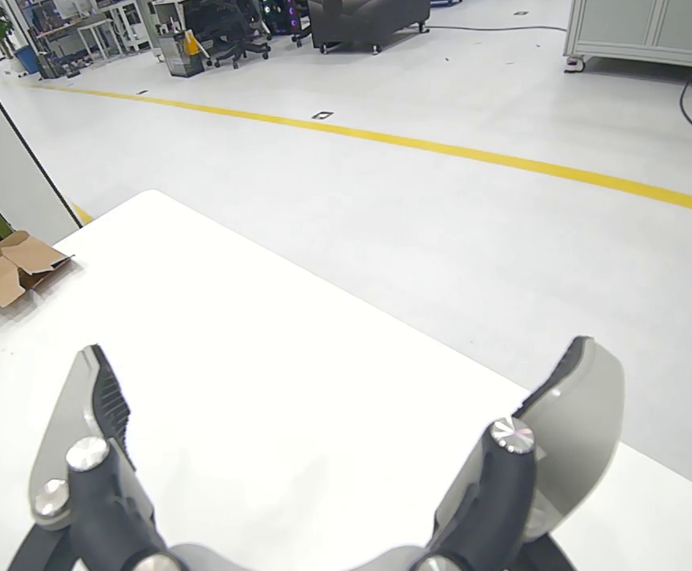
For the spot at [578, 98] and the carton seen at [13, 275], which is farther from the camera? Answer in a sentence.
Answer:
I'd go with the spot at [578, 98].
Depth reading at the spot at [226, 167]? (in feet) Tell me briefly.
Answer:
Roughly 7.4 feet.
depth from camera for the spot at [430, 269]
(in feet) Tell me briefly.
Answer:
Roughly 4.6 feet.
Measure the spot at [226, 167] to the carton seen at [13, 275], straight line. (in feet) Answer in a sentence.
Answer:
That's roughly 6.2 feet.
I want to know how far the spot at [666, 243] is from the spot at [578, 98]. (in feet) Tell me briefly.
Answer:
Around 4.6 feet.
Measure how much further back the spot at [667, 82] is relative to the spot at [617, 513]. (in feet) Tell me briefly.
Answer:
About 6.9 feet further away.
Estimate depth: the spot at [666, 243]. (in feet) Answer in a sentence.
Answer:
The depth is 4.3 feet.
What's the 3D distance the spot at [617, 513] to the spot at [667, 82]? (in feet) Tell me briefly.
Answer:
Just about 10.2 feet.
